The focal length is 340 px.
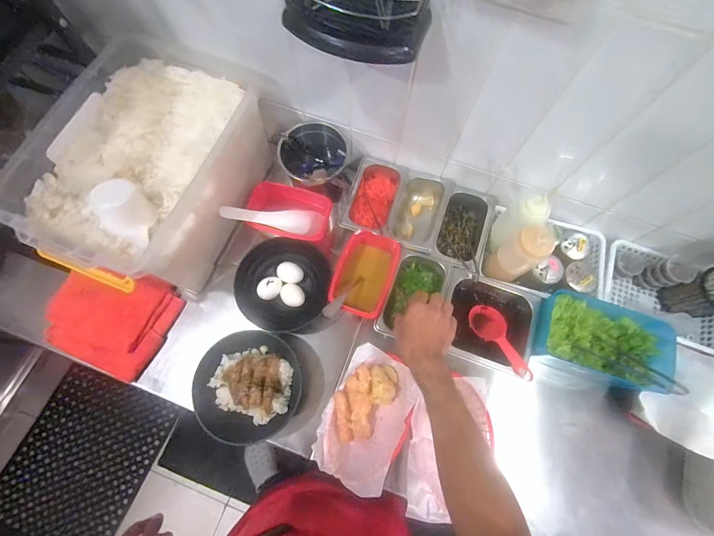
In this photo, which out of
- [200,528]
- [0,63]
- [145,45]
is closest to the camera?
[0,63]

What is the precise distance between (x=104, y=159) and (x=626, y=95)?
81.4 cm

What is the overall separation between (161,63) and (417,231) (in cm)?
58.8

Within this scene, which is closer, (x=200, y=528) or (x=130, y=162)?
(x=130, y=162)

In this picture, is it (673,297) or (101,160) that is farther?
(673,297)

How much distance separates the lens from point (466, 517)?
0.394m

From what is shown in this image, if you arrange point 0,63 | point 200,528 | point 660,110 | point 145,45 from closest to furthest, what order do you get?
point 660,110 < point 0,63 < point 145,45 < point 200,528

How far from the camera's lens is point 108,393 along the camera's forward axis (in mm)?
1386

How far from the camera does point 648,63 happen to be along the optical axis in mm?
405

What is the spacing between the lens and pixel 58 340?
0.673 metres

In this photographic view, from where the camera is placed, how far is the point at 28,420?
53.92 inches

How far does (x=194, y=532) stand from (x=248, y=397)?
1.106m

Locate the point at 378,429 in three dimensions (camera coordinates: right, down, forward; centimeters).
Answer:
(3.9, 29.7, 62.9)

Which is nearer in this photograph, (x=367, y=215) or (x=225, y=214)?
(x=225, y=214)

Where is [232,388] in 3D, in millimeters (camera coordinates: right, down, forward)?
(-213, 207, 585)

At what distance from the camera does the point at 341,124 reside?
69.1 cm

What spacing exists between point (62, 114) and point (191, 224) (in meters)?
0.297

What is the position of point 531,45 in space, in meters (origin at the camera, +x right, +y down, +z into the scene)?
(0.223, -0.284, 0.437)

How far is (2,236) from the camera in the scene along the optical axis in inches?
27.52

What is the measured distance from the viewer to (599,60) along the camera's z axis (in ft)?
1.396

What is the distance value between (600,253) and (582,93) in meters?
0.361

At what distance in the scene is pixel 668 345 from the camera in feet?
1.925

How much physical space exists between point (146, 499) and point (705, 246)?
183.4cm
